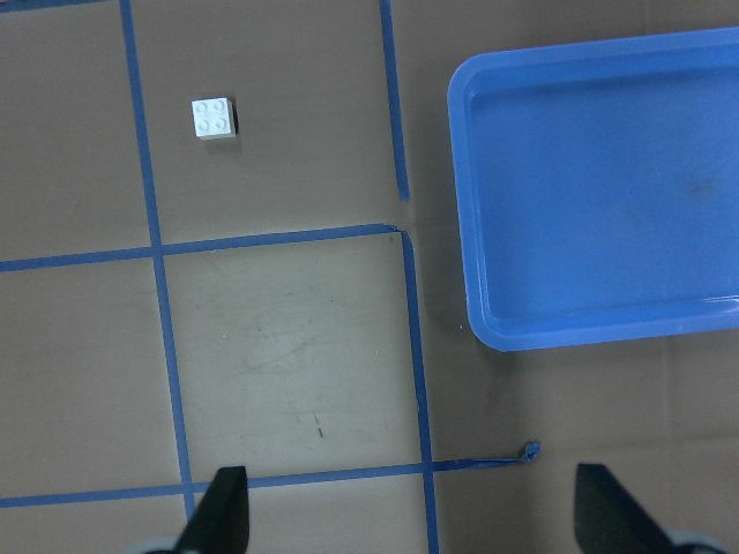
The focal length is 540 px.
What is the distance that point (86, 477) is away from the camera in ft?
1.771

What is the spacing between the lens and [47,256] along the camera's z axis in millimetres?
521

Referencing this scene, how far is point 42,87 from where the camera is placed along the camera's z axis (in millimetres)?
508

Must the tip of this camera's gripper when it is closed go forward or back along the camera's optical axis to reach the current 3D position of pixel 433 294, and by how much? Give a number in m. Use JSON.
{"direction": "forward", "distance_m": 0.360}

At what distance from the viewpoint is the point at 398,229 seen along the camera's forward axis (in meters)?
0.515

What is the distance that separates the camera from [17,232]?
0.519 m

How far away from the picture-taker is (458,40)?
1.640 feet

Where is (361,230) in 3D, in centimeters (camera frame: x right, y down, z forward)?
(-1.0, -4.7, 51.5)

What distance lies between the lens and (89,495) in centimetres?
54.1

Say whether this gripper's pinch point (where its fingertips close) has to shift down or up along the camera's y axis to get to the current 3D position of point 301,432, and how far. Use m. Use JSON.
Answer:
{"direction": "down", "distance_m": 0.095}

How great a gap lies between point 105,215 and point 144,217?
0.125 ft

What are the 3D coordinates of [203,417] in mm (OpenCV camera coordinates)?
(-168, 138, 534)

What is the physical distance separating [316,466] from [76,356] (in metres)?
0.262

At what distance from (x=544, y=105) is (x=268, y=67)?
10.31 inches

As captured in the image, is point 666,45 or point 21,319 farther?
point 21,319

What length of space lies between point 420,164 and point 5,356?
45.1 centimetres

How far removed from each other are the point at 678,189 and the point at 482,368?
252 mm

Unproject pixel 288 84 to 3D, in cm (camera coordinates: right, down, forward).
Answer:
(-8.0, -18.4, 50.5)

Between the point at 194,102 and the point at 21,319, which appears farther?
the point at 21,319

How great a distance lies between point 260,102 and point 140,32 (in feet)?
0.424

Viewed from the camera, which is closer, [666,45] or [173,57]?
[666,45]

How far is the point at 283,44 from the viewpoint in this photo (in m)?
0.502

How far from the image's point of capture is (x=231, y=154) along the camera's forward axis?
1.679 ft

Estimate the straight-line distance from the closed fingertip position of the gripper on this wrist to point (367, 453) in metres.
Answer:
0.393

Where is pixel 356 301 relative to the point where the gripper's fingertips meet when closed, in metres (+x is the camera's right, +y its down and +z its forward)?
(-0.028, -0.035, 0.362)
